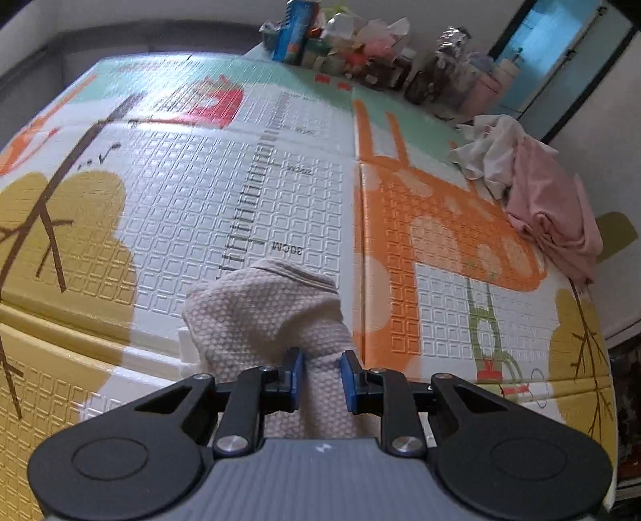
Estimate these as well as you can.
lens-to-beige waffle-knit cloth at 264,312 distance:
14.9 cm
distance from camera to the patterned play mat at 240,180:
29.2 cm
the spot at pixel 428,45 distance from viewpoint:
56.2 cm
